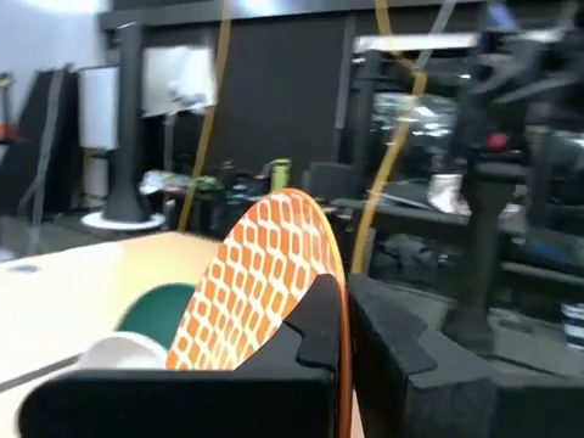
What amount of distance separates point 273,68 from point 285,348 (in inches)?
153.05

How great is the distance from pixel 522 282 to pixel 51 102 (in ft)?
13.07

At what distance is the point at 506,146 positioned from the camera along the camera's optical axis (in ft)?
1.85

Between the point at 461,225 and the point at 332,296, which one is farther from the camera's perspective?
the point at 461,225

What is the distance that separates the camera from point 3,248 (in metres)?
2.80

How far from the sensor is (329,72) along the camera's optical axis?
139.00 inches

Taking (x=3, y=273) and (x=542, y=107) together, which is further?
(x=3, y=273)

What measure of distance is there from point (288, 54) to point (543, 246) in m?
3.22

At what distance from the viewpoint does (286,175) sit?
2.57m

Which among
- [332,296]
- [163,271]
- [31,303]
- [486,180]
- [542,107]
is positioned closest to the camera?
[332,296]

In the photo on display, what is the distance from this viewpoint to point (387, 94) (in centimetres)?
110.9

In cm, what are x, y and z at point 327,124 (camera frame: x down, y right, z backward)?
(-84.9, 32.6, -356.1)

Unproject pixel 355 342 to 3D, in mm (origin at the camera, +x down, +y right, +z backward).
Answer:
(27, 14, -85)

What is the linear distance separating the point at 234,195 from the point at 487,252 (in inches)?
85.60

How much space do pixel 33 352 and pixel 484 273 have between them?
2.543ft

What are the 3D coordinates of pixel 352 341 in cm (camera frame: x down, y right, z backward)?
(2.7, 1.3, -8.7)

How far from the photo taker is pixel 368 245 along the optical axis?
3.456 feet

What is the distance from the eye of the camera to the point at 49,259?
1.22 meters

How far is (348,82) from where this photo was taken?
11.403 feet

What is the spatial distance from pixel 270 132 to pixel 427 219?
288.6 cm

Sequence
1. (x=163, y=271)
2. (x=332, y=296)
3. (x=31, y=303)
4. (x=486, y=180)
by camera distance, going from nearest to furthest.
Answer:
(x=332, y=296)
(x=486, y=180)
(x=31, y=303)
(x=163, y=271)

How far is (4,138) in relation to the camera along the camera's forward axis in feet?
8.24

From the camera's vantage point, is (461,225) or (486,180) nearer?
(486,180)
